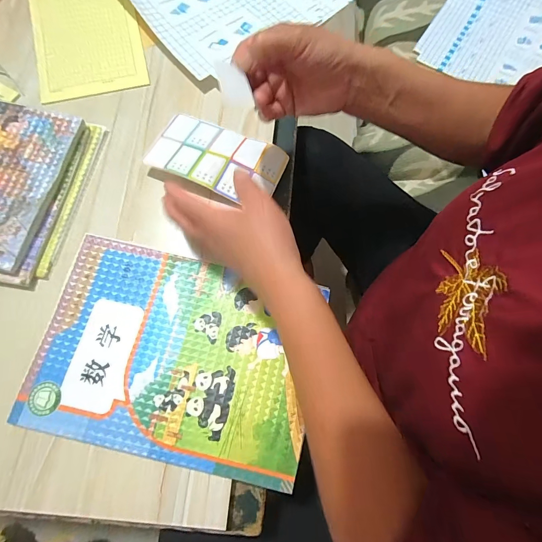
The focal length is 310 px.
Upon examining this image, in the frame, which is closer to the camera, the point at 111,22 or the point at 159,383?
the point at 159,383

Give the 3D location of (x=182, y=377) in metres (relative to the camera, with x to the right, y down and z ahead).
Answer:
(-0.082, 0.100, 0.297)

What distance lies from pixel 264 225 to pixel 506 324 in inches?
6.46

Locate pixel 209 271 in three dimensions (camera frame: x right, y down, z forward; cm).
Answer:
(-6.3, 0.0, 32.3)

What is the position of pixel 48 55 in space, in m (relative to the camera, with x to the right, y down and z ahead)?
(-0.277, -0.269, 0.398)

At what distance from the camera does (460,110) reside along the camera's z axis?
0.977 feet

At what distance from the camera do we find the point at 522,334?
16.2cm

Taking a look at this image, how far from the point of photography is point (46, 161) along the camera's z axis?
1.131ft

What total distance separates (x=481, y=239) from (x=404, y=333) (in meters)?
0.098

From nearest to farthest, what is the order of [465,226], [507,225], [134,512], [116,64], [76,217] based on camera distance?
[507,225]
[465,226]
[134,512]
[76,217]
[116,64]

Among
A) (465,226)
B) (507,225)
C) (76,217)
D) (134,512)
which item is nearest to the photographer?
(507,225)

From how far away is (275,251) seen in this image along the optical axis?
0.227m

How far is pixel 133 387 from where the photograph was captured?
0.969ft

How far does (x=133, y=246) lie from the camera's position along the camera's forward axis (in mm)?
329

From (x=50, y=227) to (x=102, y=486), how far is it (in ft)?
0.847

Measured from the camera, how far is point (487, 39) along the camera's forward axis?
608 mm

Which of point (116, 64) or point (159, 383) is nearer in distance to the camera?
point (159, 383)

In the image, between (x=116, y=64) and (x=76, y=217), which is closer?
(x=76, y=217)

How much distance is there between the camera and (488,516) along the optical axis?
0.156m

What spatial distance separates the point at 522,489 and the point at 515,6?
879mm

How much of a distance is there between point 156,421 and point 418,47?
77.3 centimetres

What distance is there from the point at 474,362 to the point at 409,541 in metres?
0.104

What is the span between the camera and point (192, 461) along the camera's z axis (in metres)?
0.280
